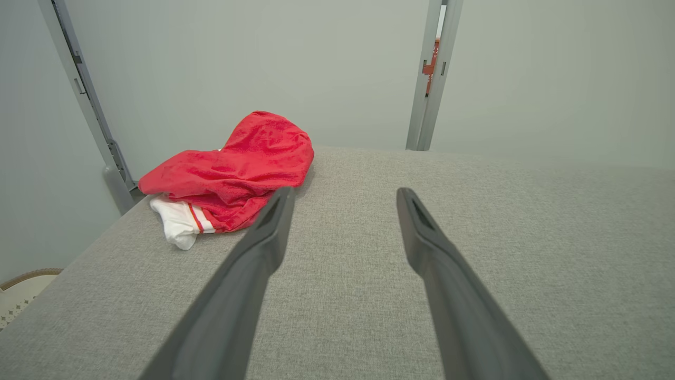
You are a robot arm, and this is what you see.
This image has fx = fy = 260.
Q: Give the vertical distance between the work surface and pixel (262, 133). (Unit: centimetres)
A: About 4.7 centimeters
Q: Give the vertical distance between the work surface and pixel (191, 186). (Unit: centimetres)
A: About 3.6 centimeters
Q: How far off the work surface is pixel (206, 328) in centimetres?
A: About 15.0 centimeters
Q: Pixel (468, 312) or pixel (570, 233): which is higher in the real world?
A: Pixel (468, 312)
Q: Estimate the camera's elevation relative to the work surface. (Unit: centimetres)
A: About 20.6 centimeters
